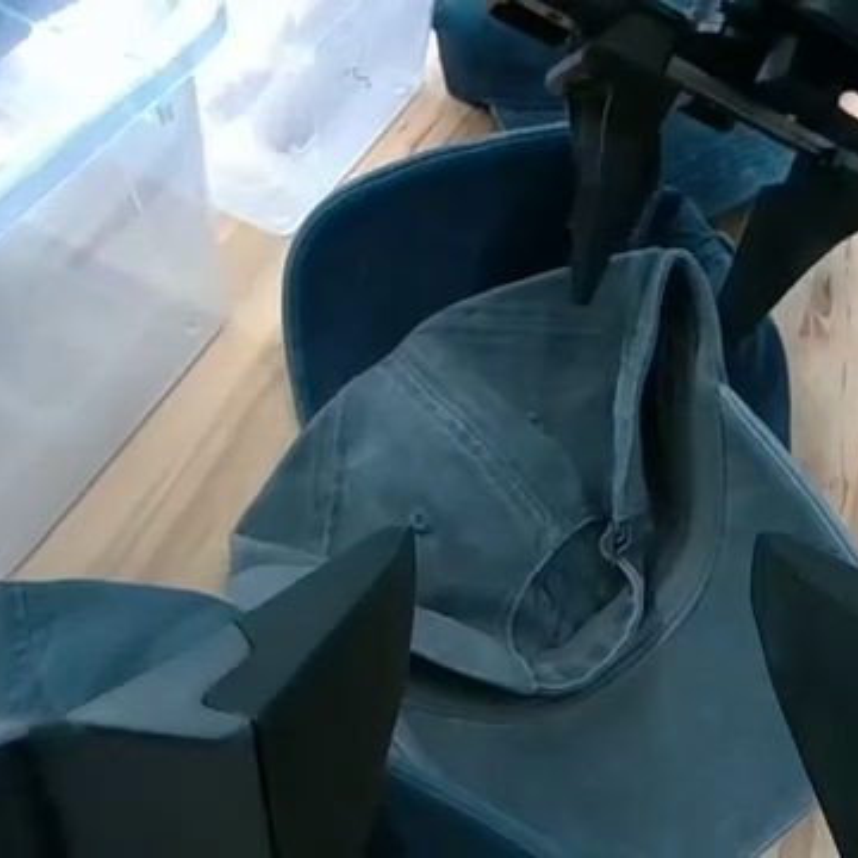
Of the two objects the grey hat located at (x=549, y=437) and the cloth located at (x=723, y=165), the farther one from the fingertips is the cloth.
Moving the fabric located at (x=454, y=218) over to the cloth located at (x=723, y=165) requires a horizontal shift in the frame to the right.
